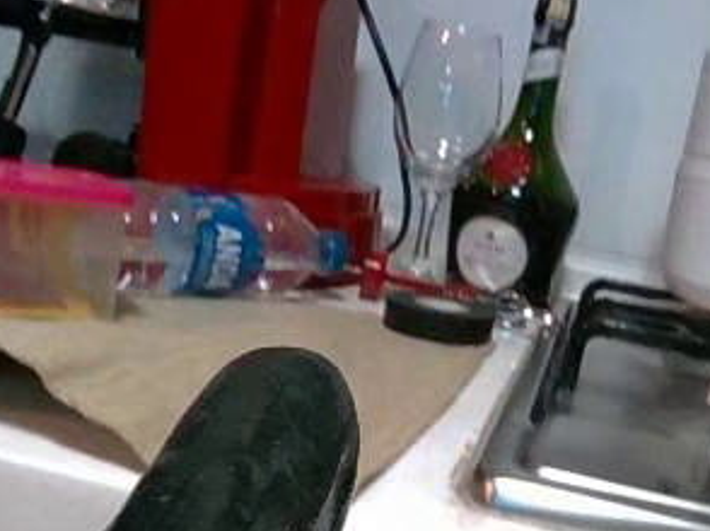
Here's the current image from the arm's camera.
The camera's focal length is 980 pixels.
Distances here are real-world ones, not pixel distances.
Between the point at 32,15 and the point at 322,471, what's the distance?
0.830 m.
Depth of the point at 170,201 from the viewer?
0.604 m.
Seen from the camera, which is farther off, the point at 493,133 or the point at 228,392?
The point at 493,133.
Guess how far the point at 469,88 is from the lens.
0.756 m.
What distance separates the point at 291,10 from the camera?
0.724 m.
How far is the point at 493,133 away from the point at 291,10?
0.179 m.
